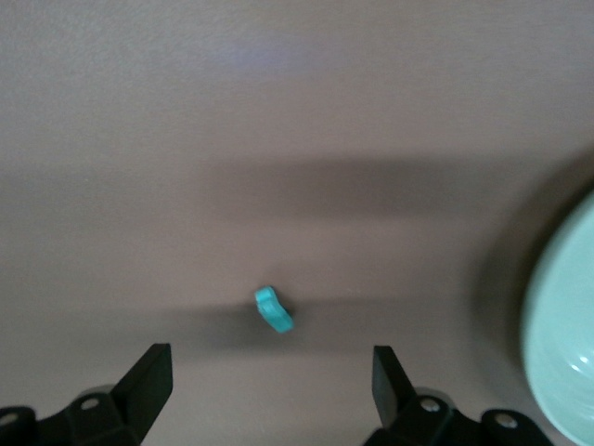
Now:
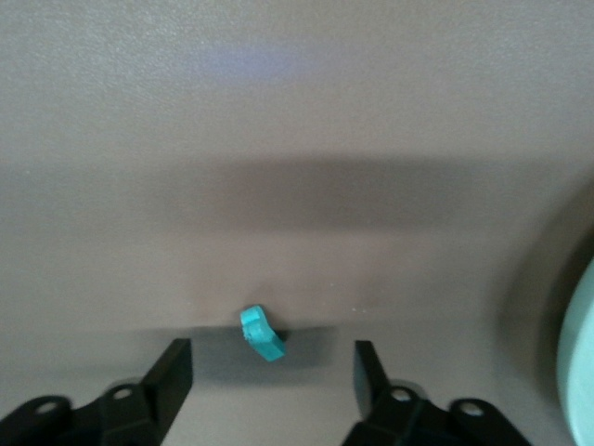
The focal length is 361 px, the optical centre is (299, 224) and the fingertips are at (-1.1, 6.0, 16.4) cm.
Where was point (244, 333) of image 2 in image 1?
[259, 308]
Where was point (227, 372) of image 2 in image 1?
[244, 341]
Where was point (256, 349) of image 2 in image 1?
[269, 322]
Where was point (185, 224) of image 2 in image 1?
[209, 219]
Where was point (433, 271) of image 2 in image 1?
[417, 256]
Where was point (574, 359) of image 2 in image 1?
[533, 328]
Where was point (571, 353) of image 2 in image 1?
[530, 323]
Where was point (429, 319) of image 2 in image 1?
[413, 297]
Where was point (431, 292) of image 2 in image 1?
[415, 274]
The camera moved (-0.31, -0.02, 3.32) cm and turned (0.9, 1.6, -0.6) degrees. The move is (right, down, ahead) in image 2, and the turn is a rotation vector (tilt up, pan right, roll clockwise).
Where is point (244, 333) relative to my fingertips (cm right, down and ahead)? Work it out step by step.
Same point in image 1: (259, 308)
Lens distortion: small
Without the rotation = (259, 308) rotated by (-0.9, -1.6, 0.6) degrees = (248, 314)
Parallax in y = 314 − 333 = -19 px
Pixels from centre = 314 − 224 = 90 px
Depth = (focal length × move down − pixels from centre × move ahead) ÷ parallax = (361 × (-0.02) − 90 × 3.32) ÷ (-19) = (-7.22 − 298.8) ÷ (-19) = -306.02 ÷ (-19) = 16.1 cm
Right of the camera = (x − centre x) × depth ÷ focal length = (244 − 299) × 16.1 ÷ 361 = -2.5 cm
Down from the camera = (y − centre y) × depth ÷ focal length = (333 − 224) × 16.1 ÷ 361 = 4.9 cm
Offset = (right, down, depth) − fingertips = (-2.5, 4.9, 16.1) − (-1.1, 6.0, 16.4) = (-1.4, -1.1, -0.3) cm
Between the fingers? maybe
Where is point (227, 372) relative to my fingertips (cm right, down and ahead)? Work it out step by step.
Same point in image 1: (244, 341)
Lens distortion: small
Without the rotation = (244, 341) rotated by (-0.9, -1.6, 0.6) degrees = (232, 347)
Parallax in y = 347 − 372 = -25 px
Pixels from centre = 347 − 224 = 123 px
Depth = (focal length × move down − pixels from centre × move ahead) ÷ parallax = (361 × (-0.02) − 123 × 3.32) ÷ (-25) = (-7.22 − 408.36) ÷ (-25) = -415.58 ÷ (-25) = 16.6 cm
Right of the camera = (x − centre x) × depth ÷ focal length = (227 − 299) × 16.6 ÷ 361 = -3.3 cm
Down from the camera = (y − centre y) × depth ÷ focal length = (372 − 224) × 16.6 ÷ 361 = 6.8 cm
Offset = (right, down, depth) − fingertips = (-3.3, 6.8, 16.6) − (-1.1, 6.0, 16.4) = (-2.2, 0.8, 0.2) cm
Between the fingers? maybe
